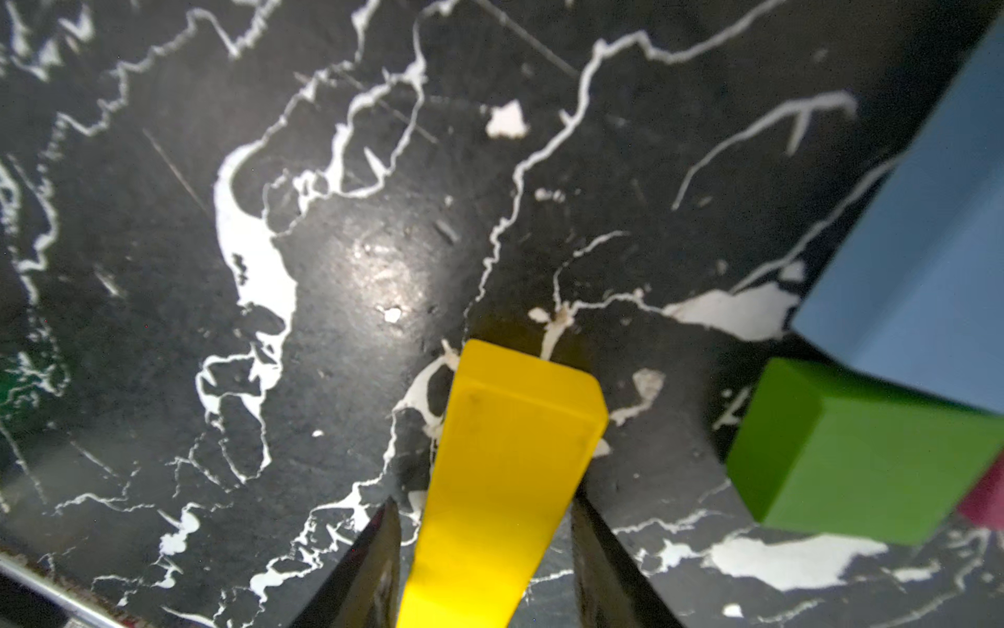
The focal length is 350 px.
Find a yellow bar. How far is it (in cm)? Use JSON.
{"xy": [505, 461], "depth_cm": 7.0}
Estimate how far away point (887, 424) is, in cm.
5.9
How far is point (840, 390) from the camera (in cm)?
6.1
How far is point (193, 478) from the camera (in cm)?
10.5
